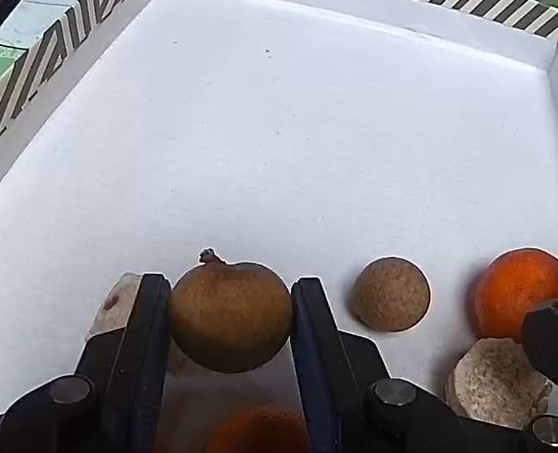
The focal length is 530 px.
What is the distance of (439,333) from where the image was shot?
0.159 meters

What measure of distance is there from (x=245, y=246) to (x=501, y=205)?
10.2 centimetres

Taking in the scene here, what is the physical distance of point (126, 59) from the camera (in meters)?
0.224

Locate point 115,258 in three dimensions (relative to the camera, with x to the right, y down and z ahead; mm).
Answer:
(-52, 11, 164)

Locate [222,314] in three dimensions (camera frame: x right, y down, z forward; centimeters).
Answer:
(-1.1, 1.8, 10.6)

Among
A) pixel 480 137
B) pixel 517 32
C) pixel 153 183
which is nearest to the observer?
pixel 153 183

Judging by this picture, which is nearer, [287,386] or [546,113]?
[287,386]

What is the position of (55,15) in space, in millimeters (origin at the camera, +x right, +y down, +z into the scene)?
(-121, -113, 250)

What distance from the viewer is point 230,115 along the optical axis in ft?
0.688

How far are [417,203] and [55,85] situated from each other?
149 millimetres

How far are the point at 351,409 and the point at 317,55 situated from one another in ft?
0.635

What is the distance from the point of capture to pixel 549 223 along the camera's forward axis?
0.191 metres

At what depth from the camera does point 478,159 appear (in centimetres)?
20.8

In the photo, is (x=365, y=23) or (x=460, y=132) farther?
(x=365, y=23)

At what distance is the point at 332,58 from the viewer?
24.0 cm

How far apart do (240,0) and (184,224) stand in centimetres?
15.0

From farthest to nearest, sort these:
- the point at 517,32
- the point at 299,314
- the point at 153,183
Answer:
the point at 517,32 > the point at 153,183 > the point at 299,314

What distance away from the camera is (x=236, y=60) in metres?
0.232

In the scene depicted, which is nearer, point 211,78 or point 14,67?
point 14,67

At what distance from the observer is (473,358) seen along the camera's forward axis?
0.137m

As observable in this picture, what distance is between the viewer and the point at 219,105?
21.3 cm

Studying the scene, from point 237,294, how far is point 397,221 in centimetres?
9.4
